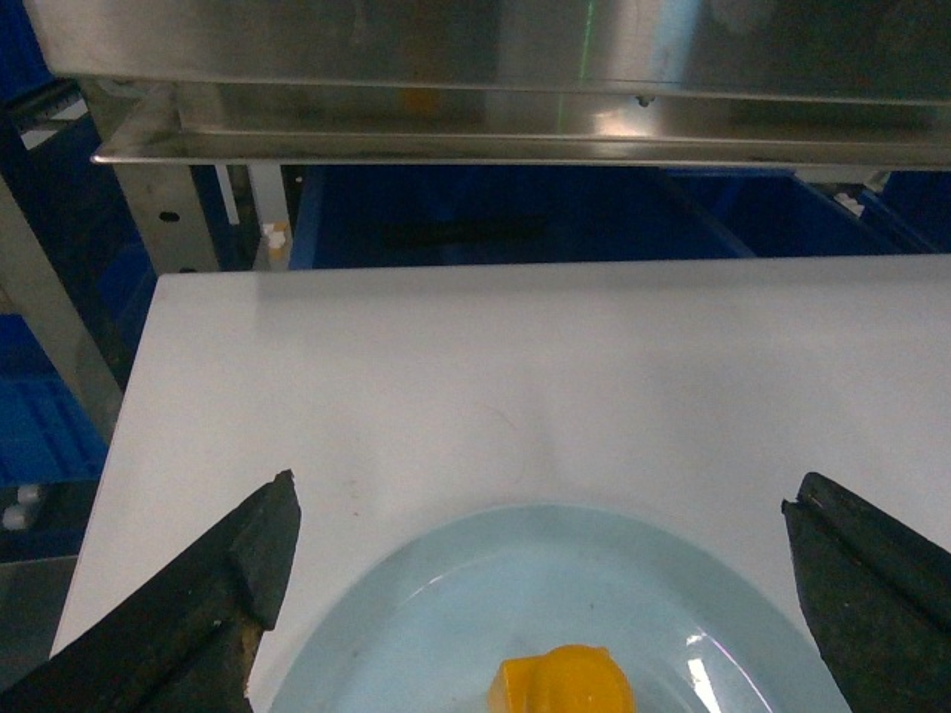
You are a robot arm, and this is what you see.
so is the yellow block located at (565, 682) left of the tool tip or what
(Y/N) N
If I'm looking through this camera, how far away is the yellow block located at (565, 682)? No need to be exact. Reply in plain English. From the lens, the yellow block located at (565, 682) is about 141 mm away.
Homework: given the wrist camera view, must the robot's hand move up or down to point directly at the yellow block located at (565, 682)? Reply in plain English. From the wrist cam's viewpoint, getting the tool on the yellow block located at (565, 682) means going down.
